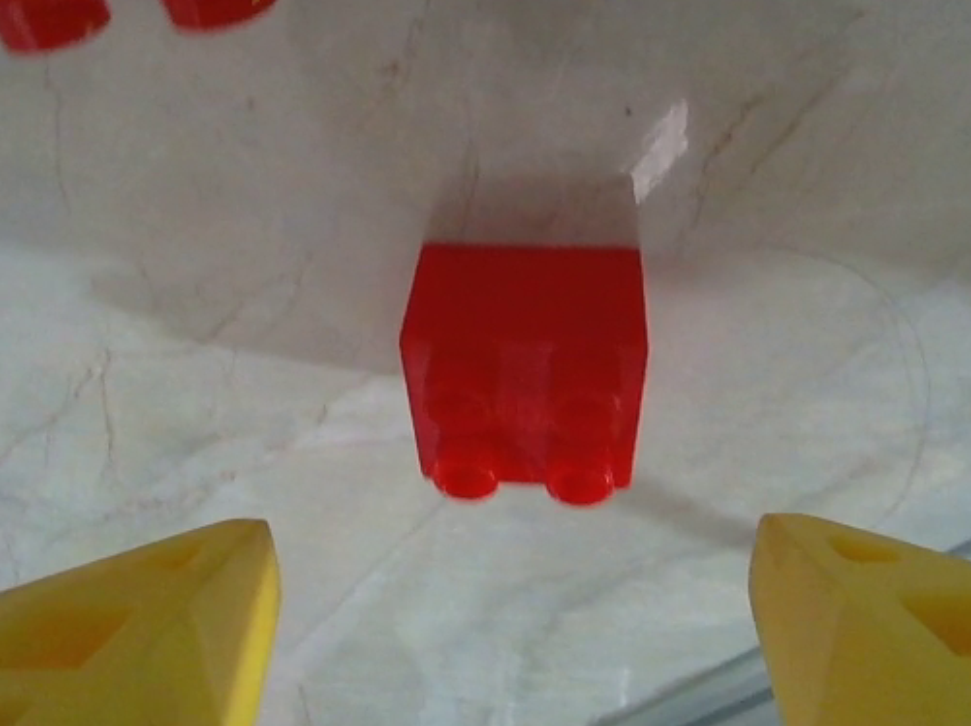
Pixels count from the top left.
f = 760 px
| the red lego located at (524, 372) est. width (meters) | 0.03 |
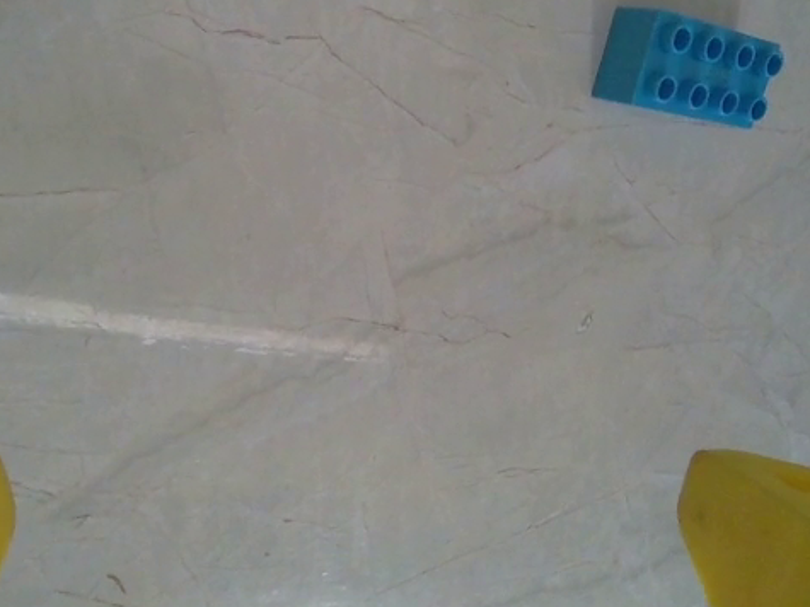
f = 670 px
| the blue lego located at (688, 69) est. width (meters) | 0.03 |
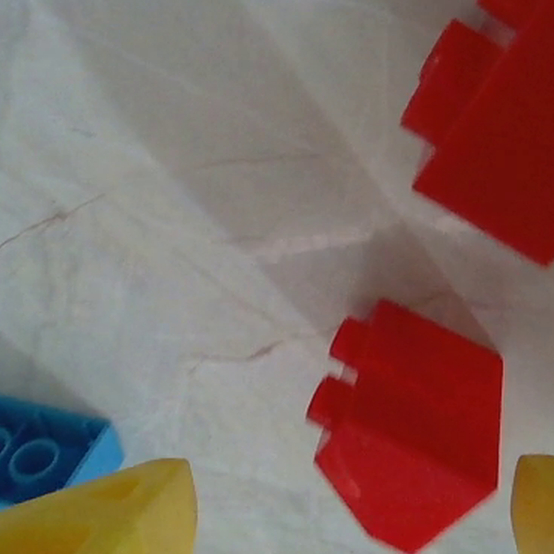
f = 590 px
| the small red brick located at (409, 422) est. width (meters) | 0.03 |
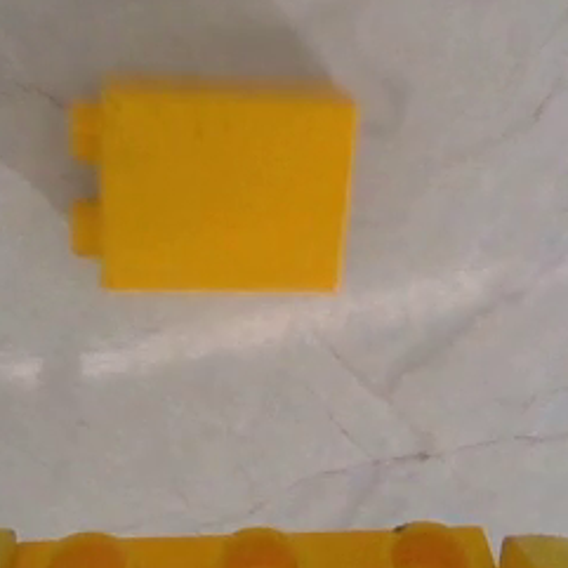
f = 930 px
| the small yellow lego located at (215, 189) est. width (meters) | 0.04 |
